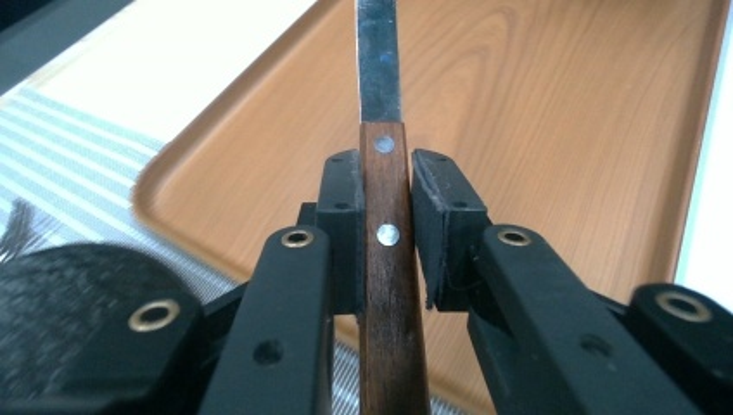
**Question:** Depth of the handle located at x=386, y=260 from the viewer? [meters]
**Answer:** Somewhere near 0.095m.

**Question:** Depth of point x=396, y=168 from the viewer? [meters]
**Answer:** Somewhere near 0.106m.

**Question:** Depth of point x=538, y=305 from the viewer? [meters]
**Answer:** Somewhere near 0.060m.

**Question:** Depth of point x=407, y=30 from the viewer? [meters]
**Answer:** Somewhere near 0.275m.

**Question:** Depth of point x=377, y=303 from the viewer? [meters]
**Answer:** Somewhere near 0.090m.

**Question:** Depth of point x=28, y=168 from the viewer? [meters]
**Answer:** Somewhere near 0.274m.

